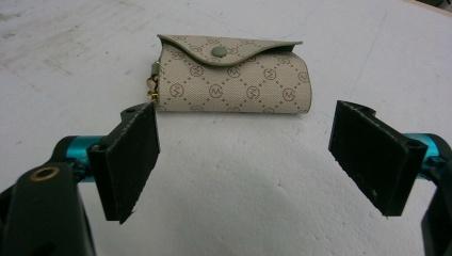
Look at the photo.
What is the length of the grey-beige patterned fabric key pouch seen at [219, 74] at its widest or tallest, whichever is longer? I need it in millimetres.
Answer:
around 106 millimetres
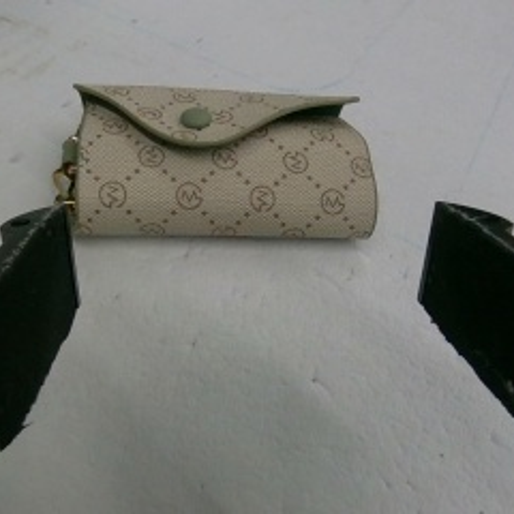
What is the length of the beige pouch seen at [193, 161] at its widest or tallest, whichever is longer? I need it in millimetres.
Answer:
around 104 millimetres
